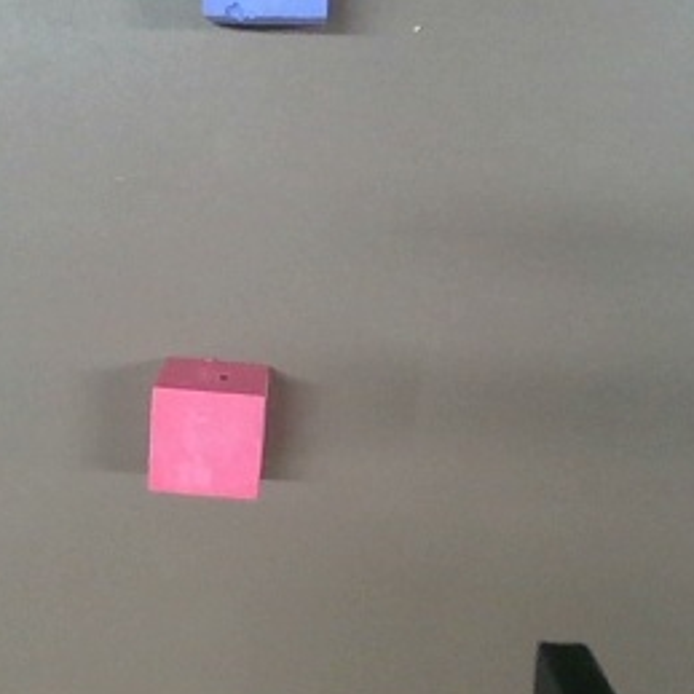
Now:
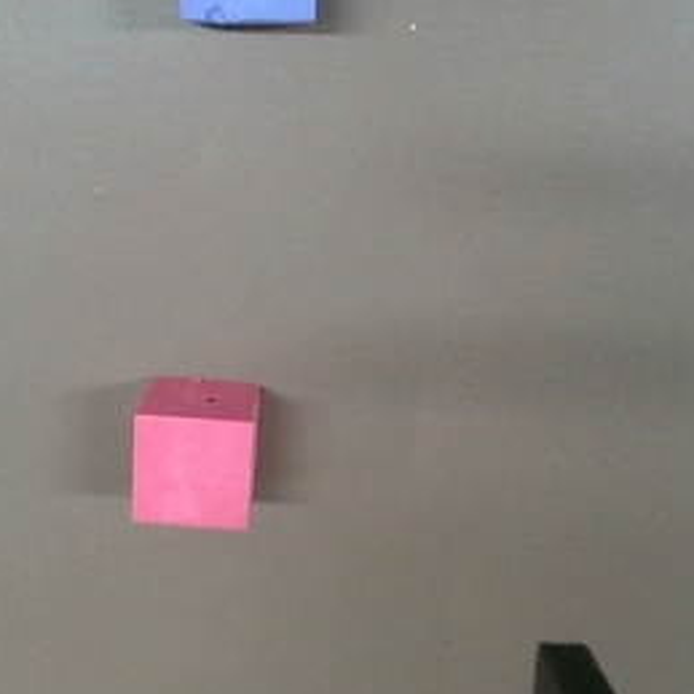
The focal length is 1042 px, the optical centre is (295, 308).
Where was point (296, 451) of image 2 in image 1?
[303, 431]
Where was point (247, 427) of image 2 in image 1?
[259, 401]
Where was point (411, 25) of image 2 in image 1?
[415, 26]
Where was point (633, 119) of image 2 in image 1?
[623, 116]
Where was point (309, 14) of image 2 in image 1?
[321, 13]
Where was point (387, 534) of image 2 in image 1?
[389, 512]
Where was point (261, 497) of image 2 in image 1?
[270, 472]
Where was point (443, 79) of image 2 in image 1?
[445, 77]
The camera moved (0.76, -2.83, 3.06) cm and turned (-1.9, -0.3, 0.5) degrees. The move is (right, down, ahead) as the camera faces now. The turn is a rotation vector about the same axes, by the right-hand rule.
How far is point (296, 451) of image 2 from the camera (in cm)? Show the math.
Same point in image 1: (303, 431)
Lens distortion: small
Corrected for the turn = (303, 431) rotated by (1.9, 0.3, -0.5) degrees = (309, 396)
Parallax in y = 396 - 451 = -55 px
Pixels from centre = 396 - 308 = 88 px
Depth = (focal length · move down - pixels from centre · move ahead) / parallax = (1042 · (-2.83) - 88 · 3.06) / (-55) = (-2948.86 - 269.28) / (-55) = -3218.14 / (-55) = 58.5 cm
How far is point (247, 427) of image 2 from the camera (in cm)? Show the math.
Same point in image 1: (259, 401)
Lens distortion: small
Corrected for the turn = (259, 401) rotated by (1.9, 0.3, -0.5) degrees = (265, 367)
Parallax in y = 367 - 427 = -60 px
Pixels from centre = 367 - 308 = 59 px
Depth = (focal length · move down - pixels from centre · move ahead) / parallax = (1042 · (-2.83) - 59 · 3.06) / (-60) = (-2948.86 - 180.54) / (-60) = -3129.4 / (-60) = 52.2 cm
